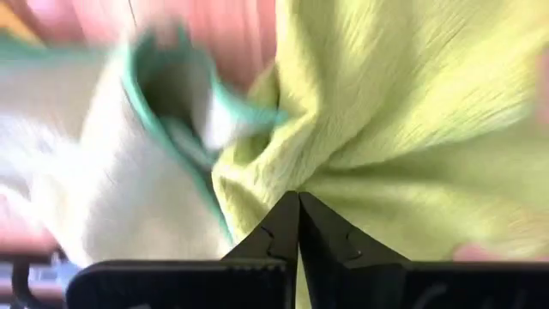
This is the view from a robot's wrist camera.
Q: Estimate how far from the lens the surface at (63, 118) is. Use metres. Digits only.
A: 0.173
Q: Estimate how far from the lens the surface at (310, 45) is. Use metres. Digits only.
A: 0.125
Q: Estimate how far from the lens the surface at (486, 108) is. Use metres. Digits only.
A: 0.124
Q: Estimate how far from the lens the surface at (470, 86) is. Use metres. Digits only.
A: 0.127
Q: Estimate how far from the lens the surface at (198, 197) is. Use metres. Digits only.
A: 0.161
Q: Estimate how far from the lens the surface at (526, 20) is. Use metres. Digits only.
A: 0.127
